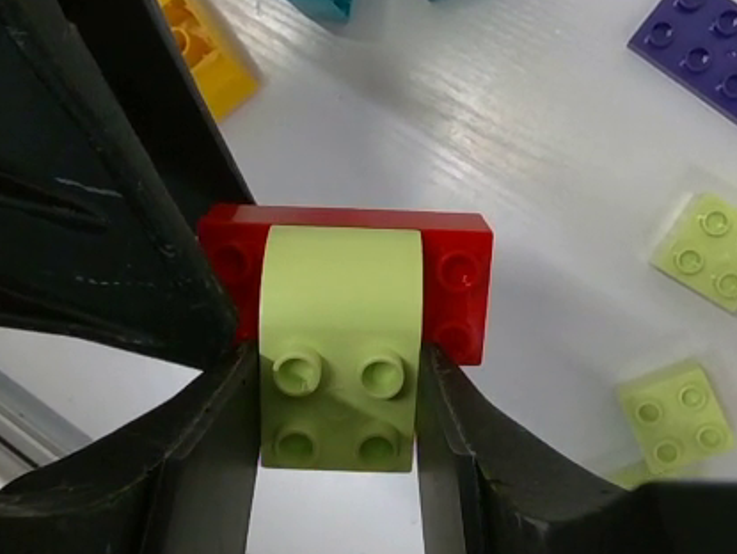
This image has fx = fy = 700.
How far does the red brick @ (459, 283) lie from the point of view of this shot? 14.9 centimeters.
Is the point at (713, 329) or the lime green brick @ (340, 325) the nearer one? The lime green brick @ (340, 325).
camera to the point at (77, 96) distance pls 10.8 centimeters.
